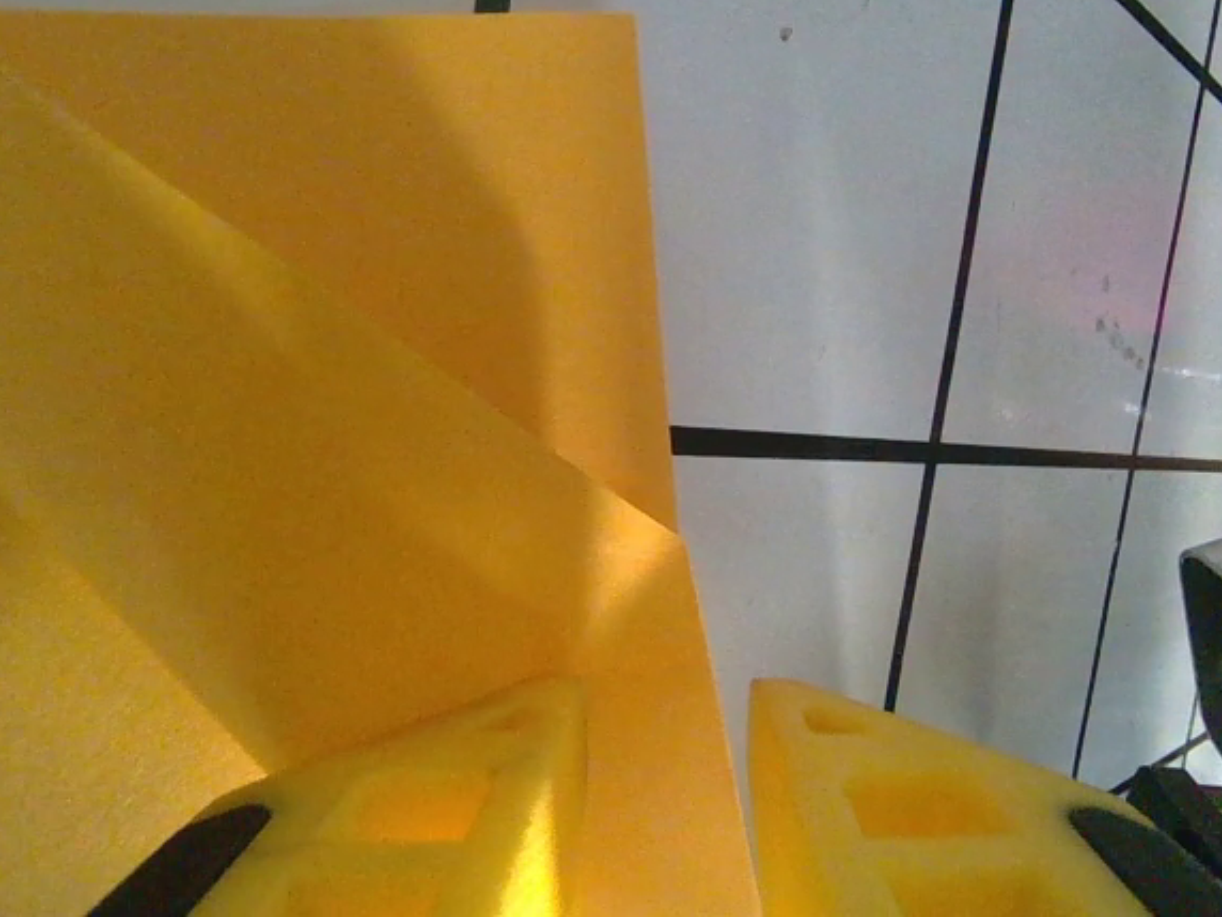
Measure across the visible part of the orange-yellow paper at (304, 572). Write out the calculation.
Physical size: about 3.6 cm
Edge pixels: (209, 708), (444, 374)
Size in the image = sqrt((444 - 209)^2 + (708 - 374)^2) = 408 px
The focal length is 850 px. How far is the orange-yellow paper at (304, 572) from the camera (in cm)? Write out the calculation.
Distance from the camera = focal length * physical size / size in the image = 850 * 3.6 / 408 = 7.5 cm
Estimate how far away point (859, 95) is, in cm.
12.8
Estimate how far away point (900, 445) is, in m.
0.149
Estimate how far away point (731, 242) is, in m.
0.115
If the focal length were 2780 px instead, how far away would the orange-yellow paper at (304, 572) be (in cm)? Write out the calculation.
Distance from the camera = focal length * physical size / size in the image = 2780 * 3.6 / 408 = 24.5 cm
